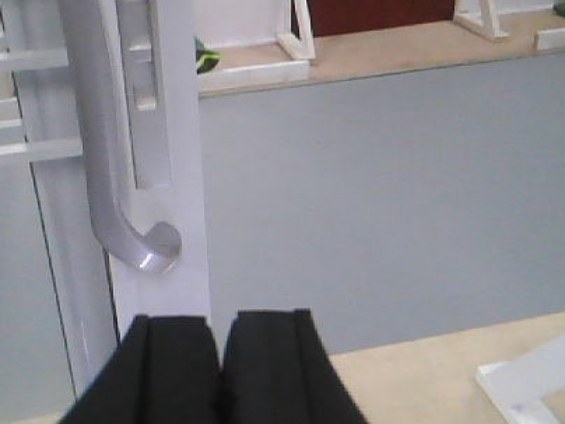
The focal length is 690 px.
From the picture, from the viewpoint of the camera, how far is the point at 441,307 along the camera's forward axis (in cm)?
166.3

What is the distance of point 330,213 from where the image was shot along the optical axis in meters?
1.989

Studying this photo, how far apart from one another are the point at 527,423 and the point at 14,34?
3.943 feet

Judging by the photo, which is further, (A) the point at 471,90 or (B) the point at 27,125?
(A) the point at 471,90

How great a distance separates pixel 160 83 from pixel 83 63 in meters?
0.055

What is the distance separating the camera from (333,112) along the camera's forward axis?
8.448ft

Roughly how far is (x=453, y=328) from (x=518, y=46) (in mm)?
1954

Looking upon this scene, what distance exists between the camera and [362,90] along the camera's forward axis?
2758 mm

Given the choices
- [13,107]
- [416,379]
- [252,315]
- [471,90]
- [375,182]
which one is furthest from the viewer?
[471,90]

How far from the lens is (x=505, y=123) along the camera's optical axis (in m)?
2.542

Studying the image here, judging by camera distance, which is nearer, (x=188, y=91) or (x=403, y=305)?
(x=188, y=91)

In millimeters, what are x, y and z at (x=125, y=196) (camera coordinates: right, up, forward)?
(-115, 11, 504)

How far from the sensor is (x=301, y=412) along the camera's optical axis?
90 millimetres

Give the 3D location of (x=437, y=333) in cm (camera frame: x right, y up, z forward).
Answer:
(34.0, -26.8, 158.4)

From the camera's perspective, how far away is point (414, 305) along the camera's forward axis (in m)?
1.663

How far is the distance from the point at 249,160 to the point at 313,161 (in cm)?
20.7

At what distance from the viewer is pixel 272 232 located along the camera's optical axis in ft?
6.205

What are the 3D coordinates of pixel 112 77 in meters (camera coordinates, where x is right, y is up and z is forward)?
(-0.115, 0.092, 0.462)

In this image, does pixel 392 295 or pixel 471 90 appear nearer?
pixel 392 295

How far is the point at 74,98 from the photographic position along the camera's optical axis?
457 millimetres

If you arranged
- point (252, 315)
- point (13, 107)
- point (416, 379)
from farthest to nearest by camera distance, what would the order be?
point (416, 379)
point (13, 107)
point (252, 315)

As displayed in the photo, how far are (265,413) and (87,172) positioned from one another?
38.2 centimetres

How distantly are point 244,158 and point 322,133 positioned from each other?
13.02 inches
